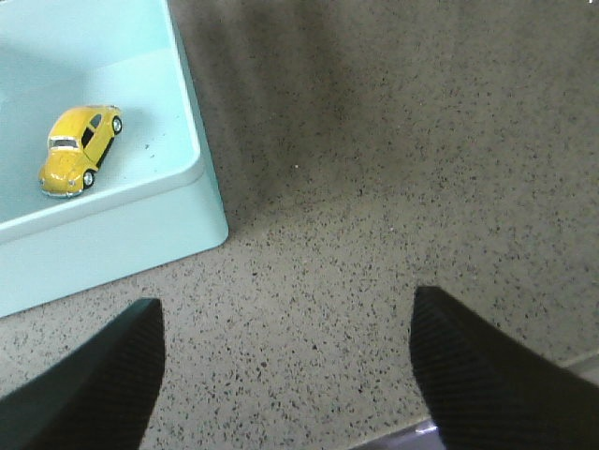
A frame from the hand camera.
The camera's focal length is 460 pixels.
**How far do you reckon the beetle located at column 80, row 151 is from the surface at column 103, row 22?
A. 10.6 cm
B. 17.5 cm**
B. 17.5 cm

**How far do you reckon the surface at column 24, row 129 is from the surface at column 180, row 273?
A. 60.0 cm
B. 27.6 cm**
B. 27.6 cm

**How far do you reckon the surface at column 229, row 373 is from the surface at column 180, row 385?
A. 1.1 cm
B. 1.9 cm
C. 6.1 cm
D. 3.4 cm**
D. 3.4 cm

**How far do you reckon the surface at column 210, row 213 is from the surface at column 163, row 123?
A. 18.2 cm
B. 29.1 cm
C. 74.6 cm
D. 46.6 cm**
A. 18.2 cm

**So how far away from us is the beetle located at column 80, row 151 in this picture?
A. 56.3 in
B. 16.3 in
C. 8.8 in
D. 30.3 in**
B. 16.3 in

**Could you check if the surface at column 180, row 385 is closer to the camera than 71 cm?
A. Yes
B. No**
A. Yes

